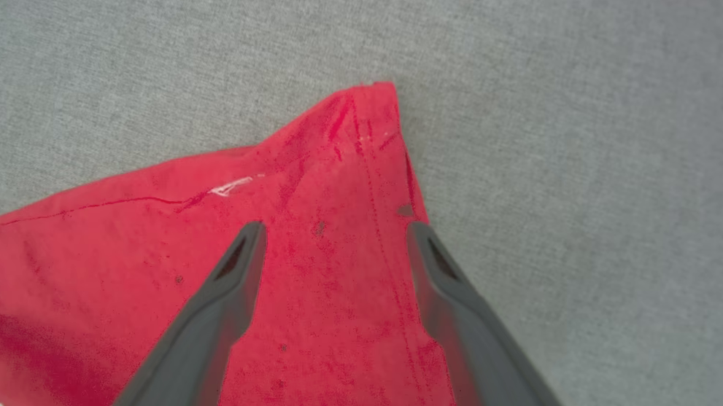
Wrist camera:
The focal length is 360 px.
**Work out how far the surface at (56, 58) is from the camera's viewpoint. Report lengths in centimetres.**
Its depth is about 16 cm.

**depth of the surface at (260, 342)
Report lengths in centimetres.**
Its depth is about 16 cm.

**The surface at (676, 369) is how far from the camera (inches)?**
Somewhere near 7 in.

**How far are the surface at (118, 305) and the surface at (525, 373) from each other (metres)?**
About 0.17 m apart.

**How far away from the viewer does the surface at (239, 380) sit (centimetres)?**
The depth is 16 cm.

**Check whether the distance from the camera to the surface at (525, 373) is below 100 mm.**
Yep.

